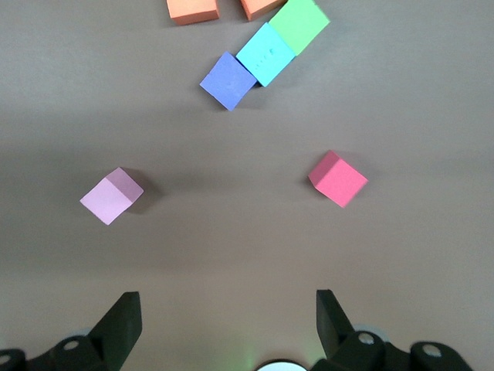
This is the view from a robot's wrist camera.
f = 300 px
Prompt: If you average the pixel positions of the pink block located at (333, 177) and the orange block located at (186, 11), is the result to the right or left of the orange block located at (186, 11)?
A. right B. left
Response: A

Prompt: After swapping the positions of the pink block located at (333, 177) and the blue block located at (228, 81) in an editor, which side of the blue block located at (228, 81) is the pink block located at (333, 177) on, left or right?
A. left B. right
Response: A

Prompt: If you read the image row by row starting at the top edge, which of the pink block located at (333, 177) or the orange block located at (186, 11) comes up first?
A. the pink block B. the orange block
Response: B

